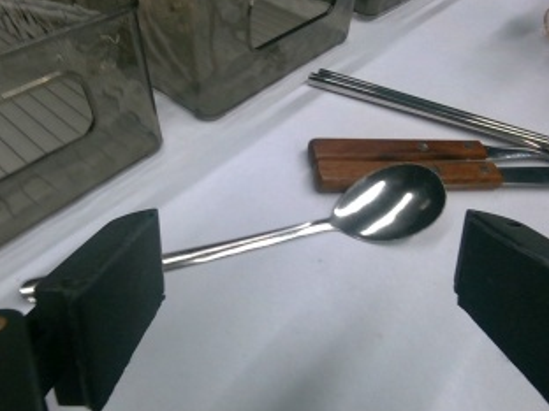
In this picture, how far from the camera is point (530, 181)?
Around 201 mm
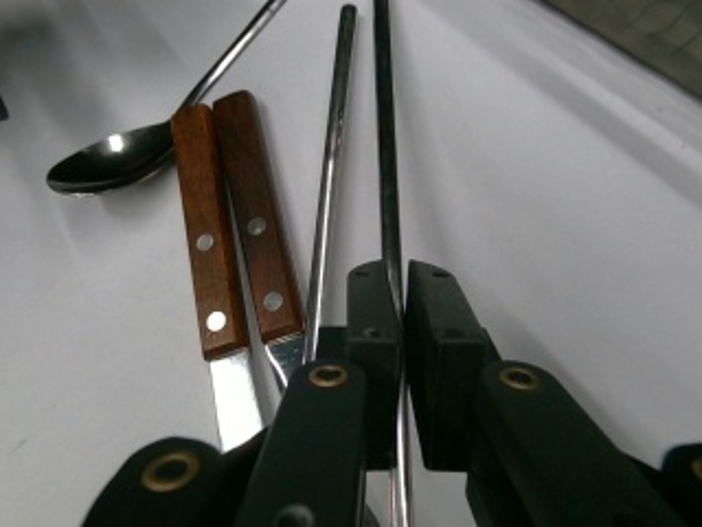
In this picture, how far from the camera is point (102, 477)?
Around 138 mm
